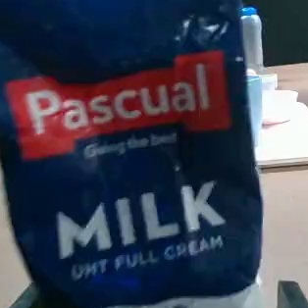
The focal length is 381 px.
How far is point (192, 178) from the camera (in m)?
0.101
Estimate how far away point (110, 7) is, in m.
0.090
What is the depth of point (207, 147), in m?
0.100
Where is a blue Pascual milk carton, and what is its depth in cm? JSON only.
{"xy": [134, 159], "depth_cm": 9.8}
